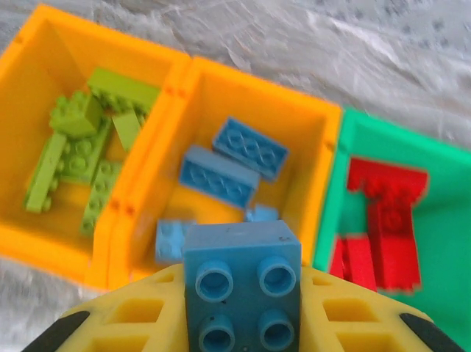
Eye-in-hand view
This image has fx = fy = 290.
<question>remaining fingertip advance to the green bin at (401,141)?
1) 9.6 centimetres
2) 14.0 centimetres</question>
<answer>2) 14.0 centimetres</answer>
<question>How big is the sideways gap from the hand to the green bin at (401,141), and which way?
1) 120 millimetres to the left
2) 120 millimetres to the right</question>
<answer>2) 120 millimetres to the right</answer>
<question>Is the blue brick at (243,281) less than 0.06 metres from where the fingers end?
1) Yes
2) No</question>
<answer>1) Yes</answer>
